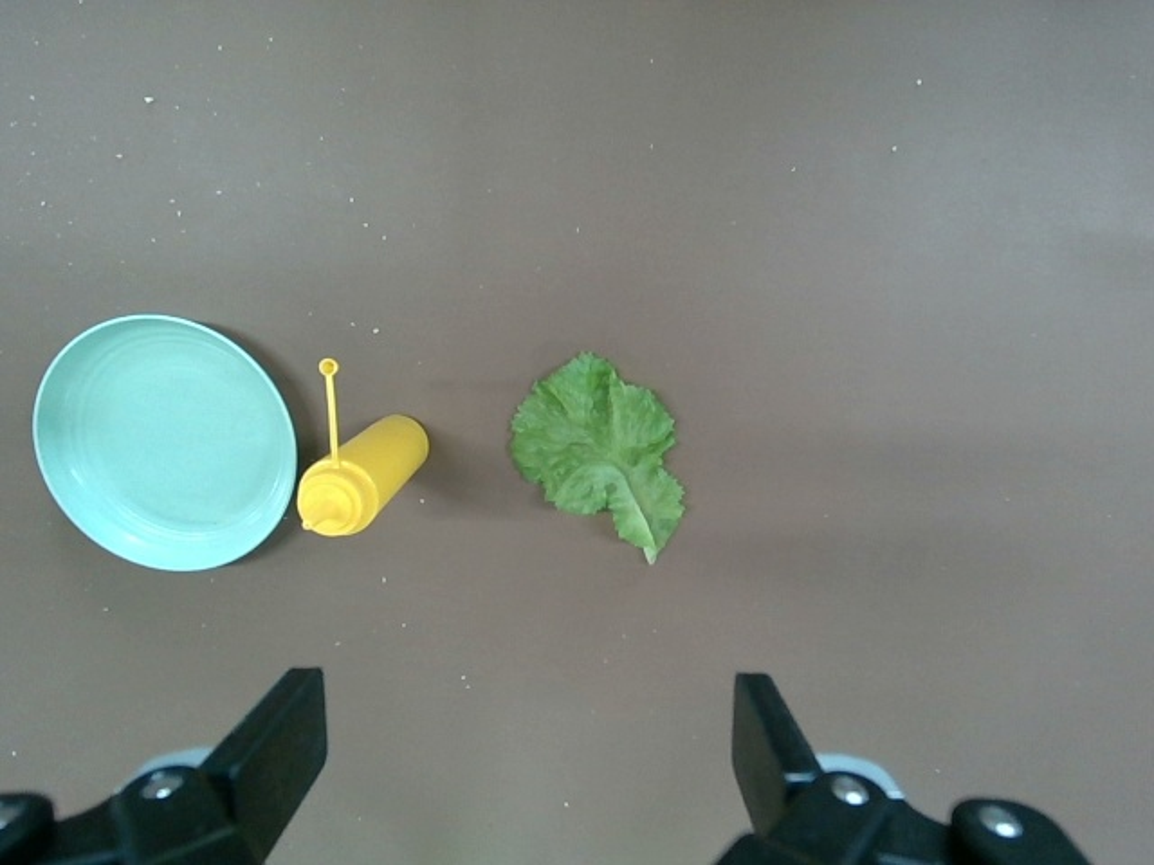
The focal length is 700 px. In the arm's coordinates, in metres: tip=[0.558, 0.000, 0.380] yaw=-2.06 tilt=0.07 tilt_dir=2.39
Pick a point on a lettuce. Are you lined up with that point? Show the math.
Lettuce: pixel (590, 433)
Where the gripper would land: (571, 423)
Offset right in the image: about 0.015 m
Offset up in the image: about -0.008 m
Image right, in the arm's axes = (cos(yaw), sin(yaw)) = (cos(-2.06), sin(-2.06)) = (-0.470, -0.883)
Image up, in the arm's axes = (-sin(yaw), cos(yaw)) = (0.883, -0.470)
Move = offset right * image right + offset up * image up = 0.015 * (-0.470, -0.883) + (-0.008) * (0.883, -0.470) = (-0.014, -0.009) m
Target = tip + move = (0.558, 0.000) + (-0.014, -0.009) = (0.544, -0.009) m
Length of the move = sqrt((-0.014)^2 + (-0.009)^2) = 0.017 m
Lined up (within 0.02 m)? 0.017 < 0.02, so yes
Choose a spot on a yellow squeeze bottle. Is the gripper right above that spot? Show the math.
Yellow squeeze bottle: pixel (347, 487)
Where the gripper would land: (571, 423)
Offset right in the image: about -0.126 m
Offset up in the image: about -0.013 m
Image right, in the arm's axes = (cos(yaw), sin(yaw)) = (cos(-2.06), sin(-2.06)) = (-0.470, -0.883)
Image up, in the arm's axes = (-sin(yaw), cos(yaw)) = (0.883, -0.470)
Move = offset right * image right + offset up * image up = -0.126 * (-0.470, -0.883) + (-0.013) * (0.883, -0.470) = (0.048, 0.117) m
Target = tip + move = (0.558, 0.000) + (0.048, 0.117) = (0.606, 0.117) m
Length of the move = sqrt(0.048^2 + 0.117^2) = 0.126 m
Lined up (within 0.02 m)? 0.126 >= 0.02, so no
